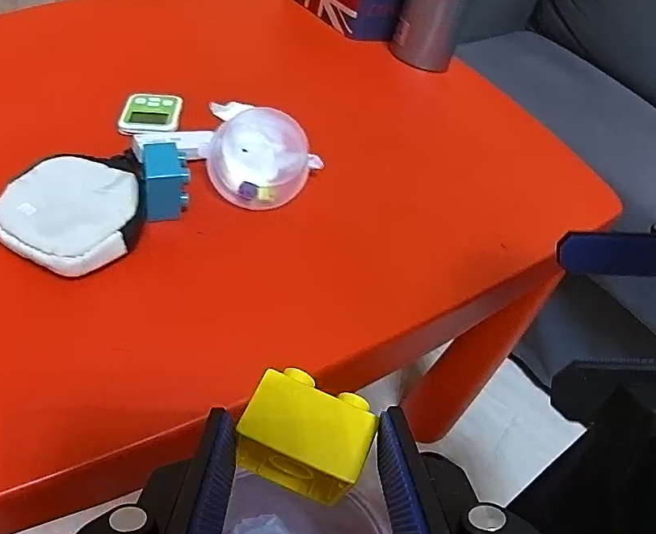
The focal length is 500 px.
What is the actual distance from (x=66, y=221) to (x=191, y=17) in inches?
13.64

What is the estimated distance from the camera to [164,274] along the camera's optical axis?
0.777ft

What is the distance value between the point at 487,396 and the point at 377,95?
586mm

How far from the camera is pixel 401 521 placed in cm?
8.6

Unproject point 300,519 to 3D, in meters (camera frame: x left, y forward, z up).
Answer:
(0.030, 0.530, -0.296)

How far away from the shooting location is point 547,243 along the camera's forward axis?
0.331 m

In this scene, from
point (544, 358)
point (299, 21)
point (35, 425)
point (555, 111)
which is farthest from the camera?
point (544, 358)

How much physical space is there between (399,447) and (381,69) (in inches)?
17.10

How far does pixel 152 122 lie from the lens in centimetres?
31.1

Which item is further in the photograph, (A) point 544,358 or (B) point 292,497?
(A) point 544,358

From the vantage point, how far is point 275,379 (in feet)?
0.396

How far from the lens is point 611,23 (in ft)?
2.750

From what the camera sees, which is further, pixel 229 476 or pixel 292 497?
pixel 292 497

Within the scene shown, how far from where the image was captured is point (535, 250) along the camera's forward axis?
12.63 inches

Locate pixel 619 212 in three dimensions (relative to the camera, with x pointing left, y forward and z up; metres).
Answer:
(-0.269, 0.402, 0.054)

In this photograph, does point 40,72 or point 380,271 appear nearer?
point 380,271

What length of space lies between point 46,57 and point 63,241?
0.861ft

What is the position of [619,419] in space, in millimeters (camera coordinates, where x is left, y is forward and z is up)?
(-77, 110, -38)

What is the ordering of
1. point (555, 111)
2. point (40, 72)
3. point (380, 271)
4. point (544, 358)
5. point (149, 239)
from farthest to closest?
point (544, 358)
point (555, 111)
point (40, 72)
point (380, 271)
point (149, 239)

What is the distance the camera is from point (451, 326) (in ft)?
0.934

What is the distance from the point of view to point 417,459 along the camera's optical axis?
0.094m

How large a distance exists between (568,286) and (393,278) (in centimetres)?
56.8

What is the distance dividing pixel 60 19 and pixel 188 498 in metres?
0.532
